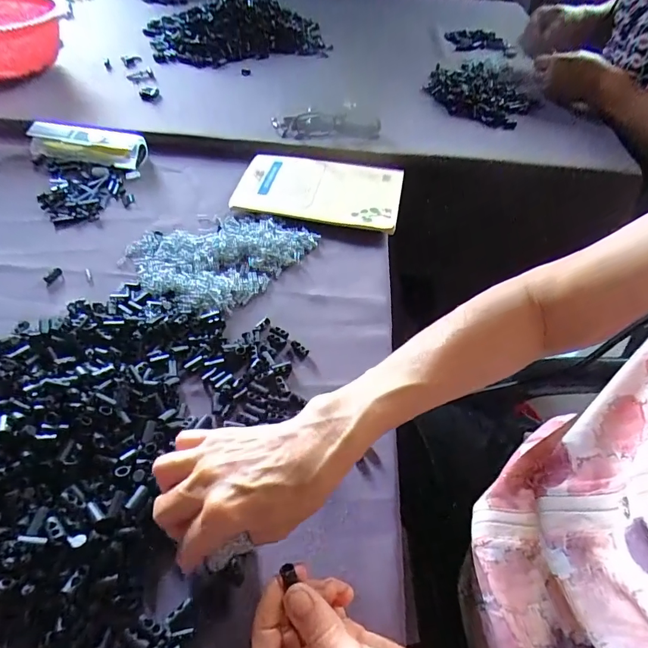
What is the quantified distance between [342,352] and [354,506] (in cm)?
14.7

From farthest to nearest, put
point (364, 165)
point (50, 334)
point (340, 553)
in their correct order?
point (364, 165) → point (50, 334) → point (340, 553)

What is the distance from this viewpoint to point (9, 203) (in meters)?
0.548

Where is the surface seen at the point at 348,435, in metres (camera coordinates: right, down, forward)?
(0.015, 0.069, 0.269)

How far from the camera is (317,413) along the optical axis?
0.926 feet

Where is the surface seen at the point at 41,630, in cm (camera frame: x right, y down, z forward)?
(-17.0, 18.5, 26.1)

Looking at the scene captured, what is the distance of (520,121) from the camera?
0.714 metres

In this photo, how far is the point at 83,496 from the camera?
0.302m

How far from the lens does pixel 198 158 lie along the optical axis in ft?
2.055

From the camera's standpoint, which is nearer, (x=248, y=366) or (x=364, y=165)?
(x=248, y=366)

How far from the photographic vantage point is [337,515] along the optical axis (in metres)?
0.319

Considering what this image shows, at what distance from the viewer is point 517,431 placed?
18.19 inches

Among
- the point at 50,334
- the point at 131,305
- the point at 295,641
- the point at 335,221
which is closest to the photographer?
the point at 295,641

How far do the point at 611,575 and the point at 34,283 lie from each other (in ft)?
1.812

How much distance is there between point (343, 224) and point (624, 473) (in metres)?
0.373

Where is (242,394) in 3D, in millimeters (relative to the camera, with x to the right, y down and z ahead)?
(-71, 61, 376)

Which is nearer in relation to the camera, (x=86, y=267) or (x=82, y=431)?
(x=82, y=431)

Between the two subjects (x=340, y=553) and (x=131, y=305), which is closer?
(x=340, y=553)

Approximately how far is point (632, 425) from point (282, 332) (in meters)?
0.284

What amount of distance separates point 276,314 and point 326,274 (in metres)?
0.084

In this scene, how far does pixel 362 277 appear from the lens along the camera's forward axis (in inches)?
19.24

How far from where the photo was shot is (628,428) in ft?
0.888

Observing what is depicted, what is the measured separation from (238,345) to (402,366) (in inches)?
6.61
